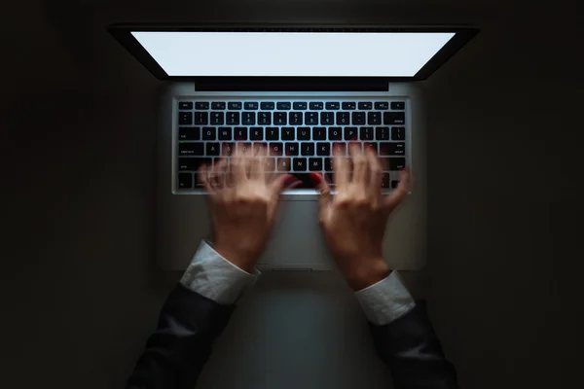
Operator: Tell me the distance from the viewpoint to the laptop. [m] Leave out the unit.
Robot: 0.651
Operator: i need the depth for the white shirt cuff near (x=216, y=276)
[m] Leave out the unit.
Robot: 0.623
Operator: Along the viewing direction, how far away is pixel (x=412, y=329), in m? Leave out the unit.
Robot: 0.612
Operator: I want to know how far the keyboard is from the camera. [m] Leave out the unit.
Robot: 0.650
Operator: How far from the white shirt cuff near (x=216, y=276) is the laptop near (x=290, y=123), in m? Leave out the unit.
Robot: 0.189
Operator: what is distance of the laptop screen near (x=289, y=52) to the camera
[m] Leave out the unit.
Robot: 0.613
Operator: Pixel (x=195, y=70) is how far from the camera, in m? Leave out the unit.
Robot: 0.641
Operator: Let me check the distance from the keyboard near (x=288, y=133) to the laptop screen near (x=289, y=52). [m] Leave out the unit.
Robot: 0.091
